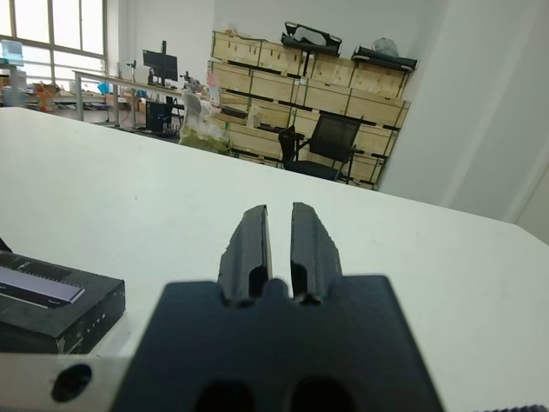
Tell me: the spot at column 398, row 43 or the lid @ column 48, row 298, which is nearer the camera?
Answer:
The lid @ column 48, row 298.
Depth of the spot at column 17, row 24 from the viewer in feet?
Answer:
10.5 feet.
Quick one: depth of the spot at column 212, row 94 in feet?
Answer:
8.9 feet.
Looking at this photo, what's the depth of the spot at column 456, row 122 in feet?
Answer:
6.3 feet.
Please report the distance between the lens and the spot at column 240, row 48. Answer in feet.
Answer:
8.4 feet.
The spot at column 40, row 102 further away than the spot at column 506, row 289? Yes or no?
Answer:
Yes.
